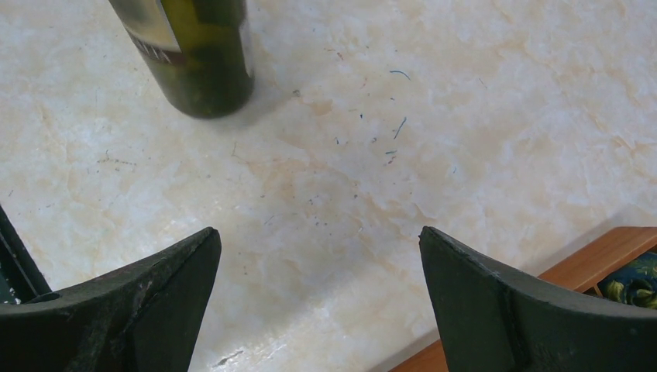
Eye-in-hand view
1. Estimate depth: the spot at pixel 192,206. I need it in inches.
~12 inches
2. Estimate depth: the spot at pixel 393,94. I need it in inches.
~13 inches
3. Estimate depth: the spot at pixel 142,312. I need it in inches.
~3 inches
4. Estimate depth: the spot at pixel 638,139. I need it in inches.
~14 inches
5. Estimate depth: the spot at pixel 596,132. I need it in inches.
~13 inches
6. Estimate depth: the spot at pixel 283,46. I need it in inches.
~12 inches
